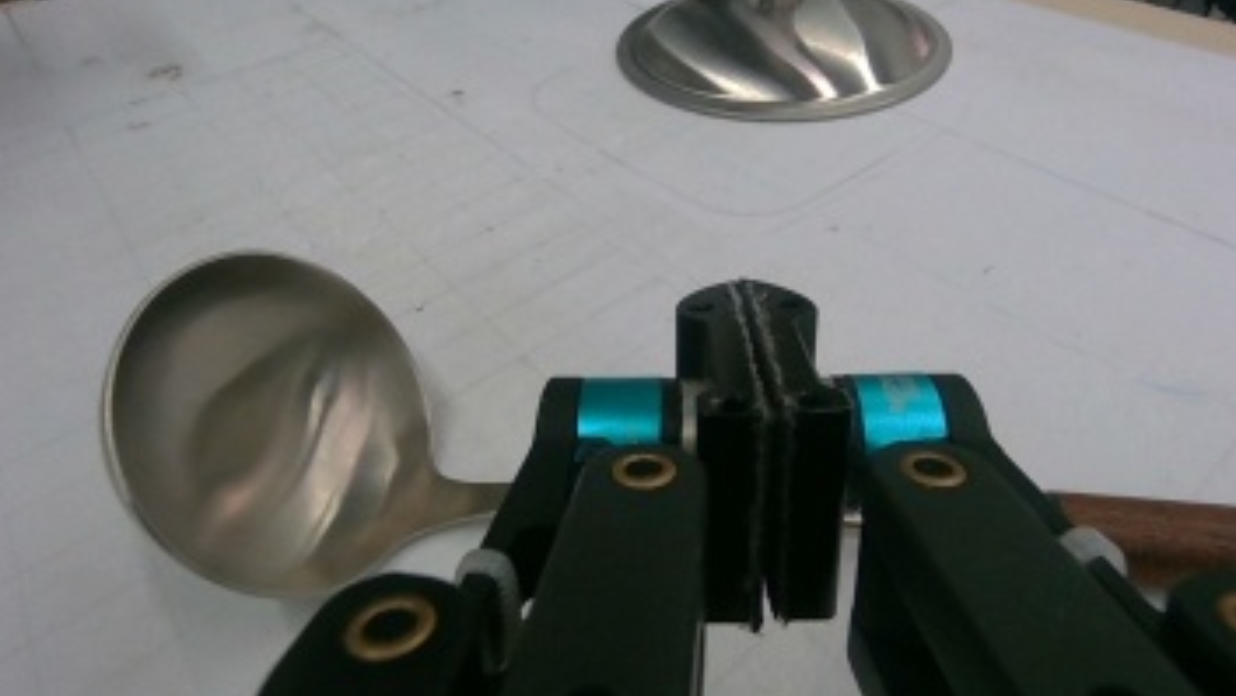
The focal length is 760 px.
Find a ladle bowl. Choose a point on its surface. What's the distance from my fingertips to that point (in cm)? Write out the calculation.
Where the fingertips would meet: at (721, 365), depth ≈ 11.2 cm
Ladle bowl: at (278, 480), depth ≈ 15.5 cm
Ahead = object depth - fingertip depth = 15.5 - 11.2 = 4.3 cm
Right of the fingertips ≈ -8.7 cm
Down from the fingertips ≈ 2.6 cm
Total distance = sqrt(ahead^2 + right^2 + down^2) = sqrt(4.3^2 + (-8.7)^2 + 2.6^2) = 10.0 cm
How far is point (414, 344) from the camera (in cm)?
20.8
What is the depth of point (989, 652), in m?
0.050
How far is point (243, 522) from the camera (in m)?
0.145
